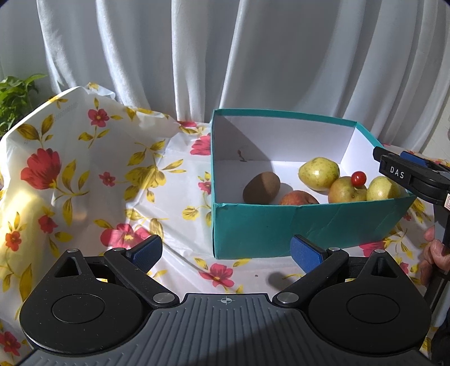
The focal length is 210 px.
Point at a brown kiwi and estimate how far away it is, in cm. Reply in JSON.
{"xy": [261, 188], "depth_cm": 30.3}
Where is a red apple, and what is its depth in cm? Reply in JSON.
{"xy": [299, 198], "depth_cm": 26.3}
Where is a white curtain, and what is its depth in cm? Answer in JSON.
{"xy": [225, 56], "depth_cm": 38.7}
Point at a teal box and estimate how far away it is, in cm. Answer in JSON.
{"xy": [281, 228], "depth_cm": 20.9}
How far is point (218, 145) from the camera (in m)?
0.379
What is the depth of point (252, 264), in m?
0.253
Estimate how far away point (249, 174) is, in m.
0.375
